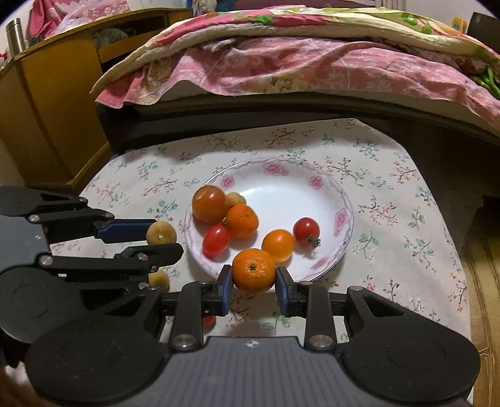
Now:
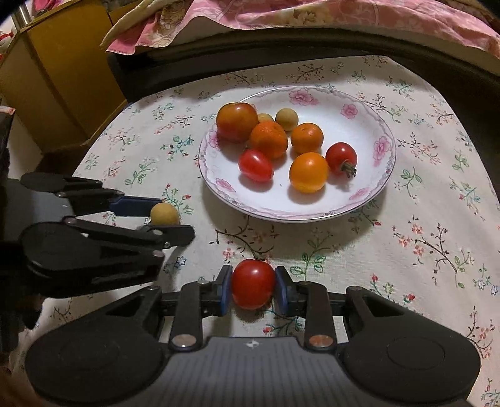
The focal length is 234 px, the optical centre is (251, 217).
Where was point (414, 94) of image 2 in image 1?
[379, 154]
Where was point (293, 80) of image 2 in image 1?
[268, 144]
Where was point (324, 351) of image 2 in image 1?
on the gripper
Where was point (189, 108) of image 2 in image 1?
[172, 170]
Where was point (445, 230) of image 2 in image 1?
[397, 285]
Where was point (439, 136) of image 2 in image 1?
[399, 196]
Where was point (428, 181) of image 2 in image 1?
[383, 242]
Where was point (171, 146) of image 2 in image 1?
[157, 210]
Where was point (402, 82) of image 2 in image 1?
[368, 142]
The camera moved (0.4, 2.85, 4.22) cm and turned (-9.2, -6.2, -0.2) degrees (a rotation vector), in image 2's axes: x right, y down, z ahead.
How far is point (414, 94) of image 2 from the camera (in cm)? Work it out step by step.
In image 1: (379, 154)
Lens distortion: too large to triangulate
Depth by eye ~ 25.0 cm
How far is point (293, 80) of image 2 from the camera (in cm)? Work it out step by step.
In image 1: (268, 144)
Lens distortion: too large to triangulate
Depth by eye ~ 31.2 cm
